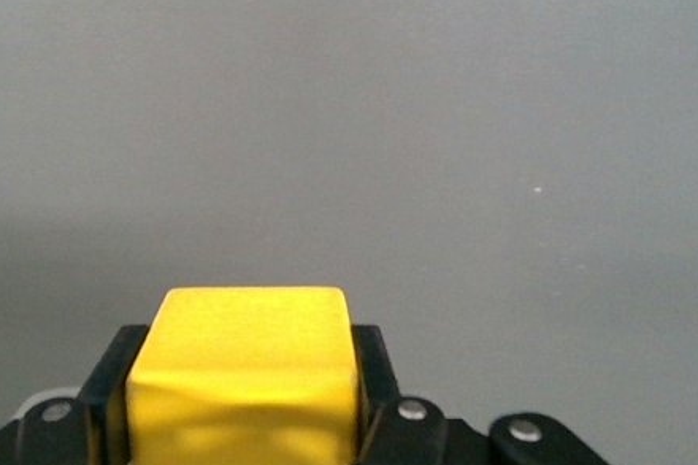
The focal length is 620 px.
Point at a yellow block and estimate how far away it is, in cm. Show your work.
Position in the image: (243, 380)
Endpoints: (127, 407), (357, 407)
Apparent size = 357 - 127 = 230 px
Actual size ≈ 4.7 cm
Distance = focal length × actual size / apparent size = 620 × 4.7 / 230 = 12.7 cm
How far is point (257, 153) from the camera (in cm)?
55.4
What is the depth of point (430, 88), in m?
0.540
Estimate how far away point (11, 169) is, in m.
0.564
